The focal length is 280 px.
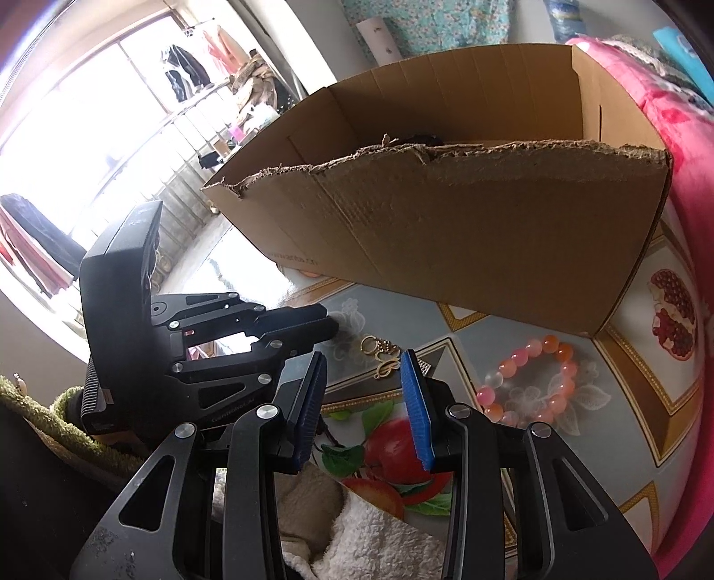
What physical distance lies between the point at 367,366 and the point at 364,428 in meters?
0.037

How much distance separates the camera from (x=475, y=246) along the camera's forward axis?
0.100 meters

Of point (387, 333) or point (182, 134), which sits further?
point (182, 134)

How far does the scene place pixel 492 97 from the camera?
0.602ft

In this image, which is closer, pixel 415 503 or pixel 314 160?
pixel 415 503

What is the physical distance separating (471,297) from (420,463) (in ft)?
0.290

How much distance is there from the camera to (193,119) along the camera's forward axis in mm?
1477

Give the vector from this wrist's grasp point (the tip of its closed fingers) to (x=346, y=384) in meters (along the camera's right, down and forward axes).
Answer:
(-0.012, 0.019, 0.028)

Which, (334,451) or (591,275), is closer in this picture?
(591,275)

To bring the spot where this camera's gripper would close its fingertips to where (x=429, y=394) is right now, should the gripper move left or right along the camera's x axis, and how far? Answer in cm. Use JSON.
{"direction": "right", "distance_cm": 2.2}

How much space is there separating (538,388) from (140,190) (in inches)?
92.72

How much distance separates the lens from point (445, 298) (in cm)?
15.2

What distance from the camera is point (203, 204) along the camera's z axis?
5.976ft

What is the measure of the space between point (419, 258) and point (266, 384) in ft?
0.316

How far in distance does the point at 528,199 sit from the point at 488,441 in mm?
71

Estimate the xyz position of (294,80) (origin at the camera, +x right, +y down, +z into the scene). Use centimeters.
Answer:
(-43.9, -133.2, 129.2)

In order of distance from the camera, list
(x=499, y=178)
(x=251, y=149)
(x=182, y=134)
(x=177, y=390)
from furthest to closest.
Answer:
(x=182, y=134) > (x=251, y=149) > (x=177, y=390) > (x=499, y=178)

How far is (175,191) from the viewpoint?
63.98 inches

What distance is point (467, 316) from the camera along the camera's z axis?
0.486ft

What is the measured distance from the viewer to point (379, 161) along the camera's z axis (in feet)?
0.271

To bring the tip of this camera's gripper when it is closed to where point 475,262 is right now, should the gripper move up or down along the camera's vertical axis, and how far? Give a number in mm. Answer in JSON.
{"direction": "up", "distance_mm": 49}

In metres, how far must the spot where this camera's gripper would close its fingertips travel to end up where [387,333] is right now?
0.041

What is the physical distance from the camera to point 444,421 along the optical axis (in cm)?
7.6

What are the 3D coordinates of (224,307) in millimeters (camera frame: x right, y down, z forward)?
(-100, 11, 176)

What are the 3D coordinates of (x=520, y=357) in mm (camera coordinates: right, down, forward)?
(75, 31, 114)

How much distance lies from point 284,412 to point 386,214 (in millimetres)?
84

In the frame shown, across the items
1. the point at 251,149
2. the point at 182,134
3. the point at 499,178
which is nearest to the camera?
the point at 499,178
